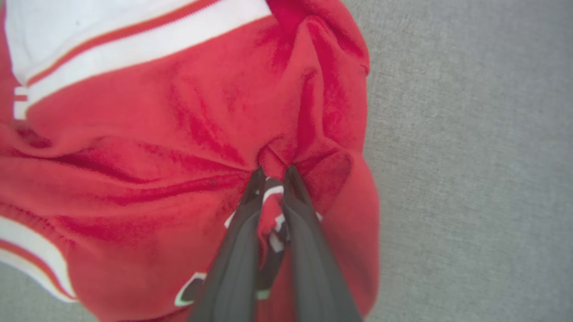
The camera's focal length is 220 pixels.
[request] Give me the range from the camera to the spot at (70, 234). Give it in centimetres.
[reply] The estimated depth of the spot at (70, 234) from the camera is 9.8 cm.
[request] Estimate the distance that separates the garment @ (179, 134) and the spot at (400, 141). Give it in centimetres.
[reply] The vector from the garment @ (179, 134) to the spot at (400, 141) has a length of 11.3 cm.
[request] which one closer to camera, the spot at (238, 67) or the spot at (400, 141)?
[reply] The spot at (238, 67) and the spot at (400, 141) differ in depth, and the closer of them is the spot at (238, 67).
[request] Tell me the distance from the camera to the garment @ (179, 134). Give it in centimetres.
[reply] Along the camera's viewing axis, the garment @ (179, 134) is 9.8 cm out.
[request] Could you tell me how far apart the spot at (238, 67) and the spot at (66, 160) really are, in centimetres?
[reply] The segment joining the spot at (238, 67) and the spot at (66, 160) has a length of 9.1 cm.
